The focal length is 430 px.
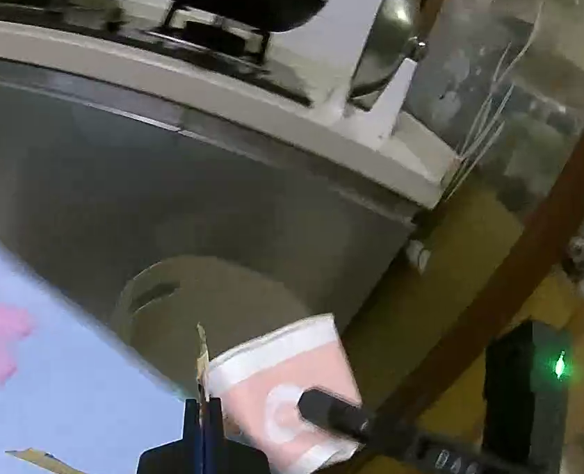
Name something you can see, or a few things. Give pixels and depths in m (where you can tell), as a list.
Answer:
- thin yellow wrapper (203, 363)
- steel lid (391, 26): 0.579 m
- kitchen counter (81, 47): 0.466 m

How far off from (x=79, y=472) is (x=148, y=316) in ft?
0.784

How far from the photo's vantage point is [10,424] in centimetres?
18.8

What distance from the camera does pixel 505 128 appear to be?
55.7cm

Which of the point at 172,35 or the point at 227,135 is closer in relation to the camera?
the point at 227,135

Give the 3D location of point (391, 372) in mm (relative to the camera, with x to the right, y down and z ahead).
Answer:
(151, 189, 589)

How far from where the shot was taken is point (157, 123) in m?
0.536

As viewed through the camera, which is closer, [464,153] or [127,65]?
[127,65]

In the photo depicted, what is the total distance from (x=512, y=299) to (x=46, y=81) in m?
0.647

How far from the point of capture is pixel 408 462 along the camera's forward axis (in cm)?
17.4

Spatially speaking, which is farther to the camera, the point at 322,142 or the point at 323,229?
the point at 323,229

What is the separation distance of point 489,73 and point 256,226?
46.4 cm

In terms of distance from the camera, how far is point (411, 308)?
2.023ft

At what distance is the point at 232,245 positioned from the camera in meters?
0.631

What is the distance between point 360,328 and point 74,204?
515 mm

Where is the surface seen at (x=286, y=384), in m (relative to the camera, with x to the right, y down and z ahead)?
(-0.001, 0.080, 0.224)

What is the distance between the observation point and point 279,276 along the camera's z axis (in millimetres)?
663

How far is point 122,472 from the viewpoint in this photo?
0.668ft
